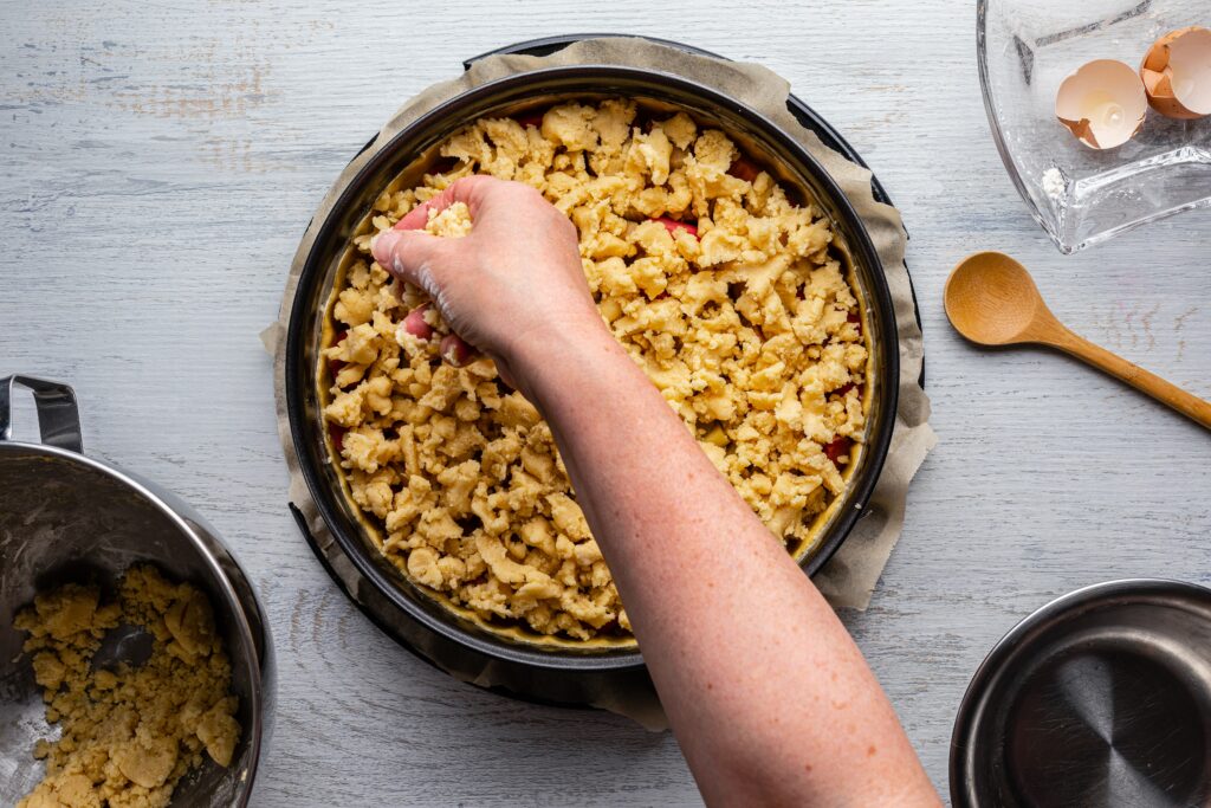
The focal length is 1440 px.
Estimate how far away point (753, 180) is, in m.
0.65
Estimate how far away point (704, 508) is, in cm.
50.0
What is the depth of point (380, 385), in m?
0.63
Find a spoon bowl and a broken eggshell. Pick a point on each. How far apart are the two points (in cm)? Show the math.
Spoon bowl: at (993, 299), depth ≈ 68.5 cm
Broken eggshell: at (1102, 103), depth ≈ 68.9 cm
Offset in the image plane ≈ 10.8 cm
Depth offset = 68.9 - 68.5 = 0.4 cm
Straight-line distance = sqrt(offset in the image plane^2 + depth offset^2) = sqrt(10.8^2 + 0.4^2) = 10.8 cm
